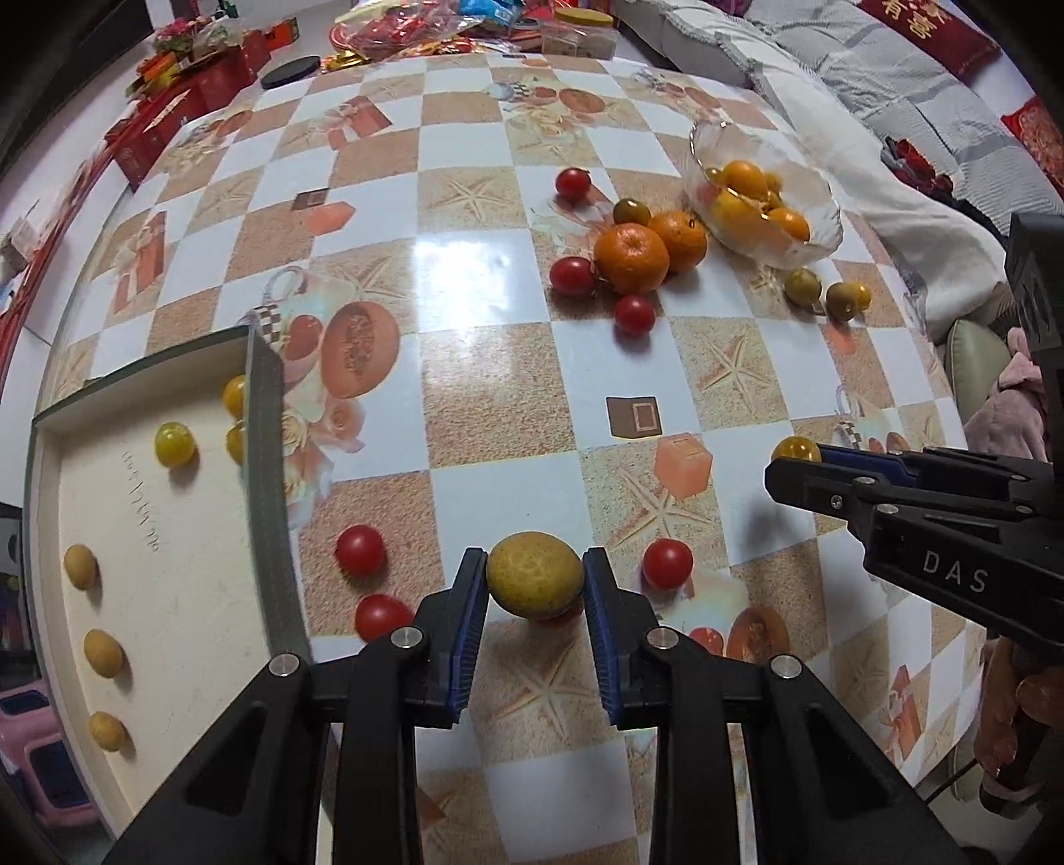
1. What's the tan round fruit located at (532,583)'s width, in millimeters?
Approx. 27 mm
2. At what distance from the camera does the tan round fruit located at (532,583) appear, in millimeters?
Approx. 103 mm
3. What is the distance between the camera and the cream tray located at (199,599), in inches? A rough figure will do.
Approx. 5 in
